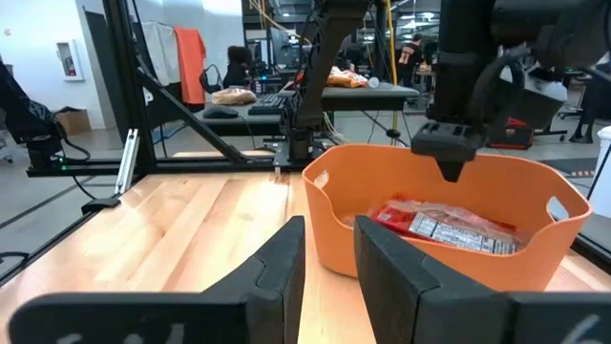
The orange basket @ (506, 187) lies roughly 40.7 centimetres from the fingertips.
